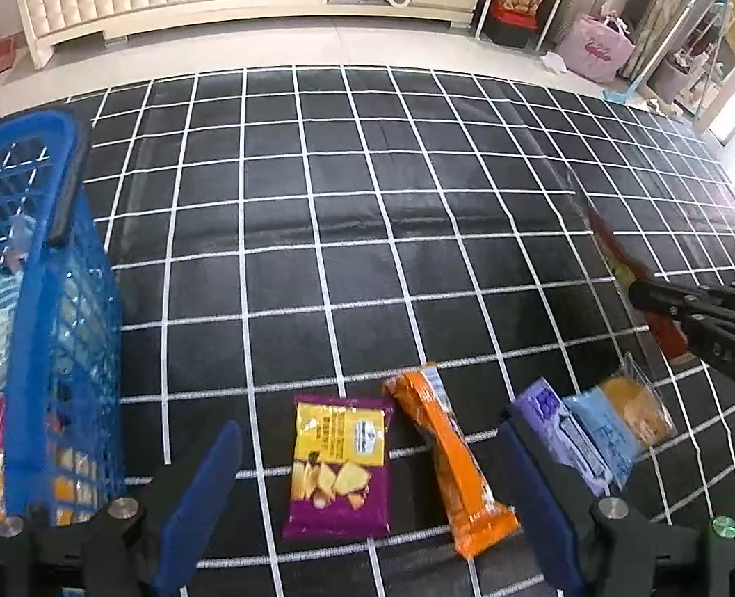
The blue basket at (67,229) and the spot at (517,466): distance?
6.2in
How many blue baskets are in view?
Just one
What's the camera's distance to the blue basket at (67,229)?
4.8in
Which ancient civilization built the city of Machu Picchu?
The Inca civilization built Machu Picchu.
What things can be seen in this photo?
A basket, several snack packets, a black surface with white grid lines, gripper parts and some household items in the background.
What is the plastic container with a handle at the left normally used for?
Carrying or storing items
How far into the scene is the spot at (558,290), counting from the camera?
11.6in
